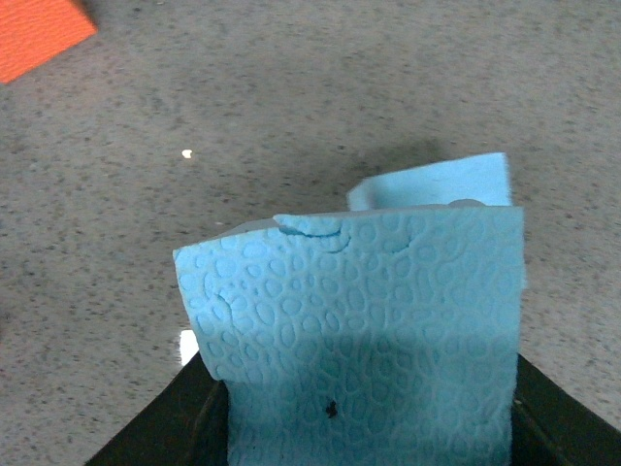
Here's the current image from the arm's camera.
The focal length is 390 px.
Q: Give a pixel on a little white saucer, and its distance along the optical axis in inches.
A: can't see any little white saucer
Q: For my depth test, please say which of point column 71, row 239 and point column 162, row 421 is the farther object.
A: point column 71, row 239
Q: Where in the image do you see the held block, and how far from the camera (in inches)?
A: column 359, row 319, 2.6 inches
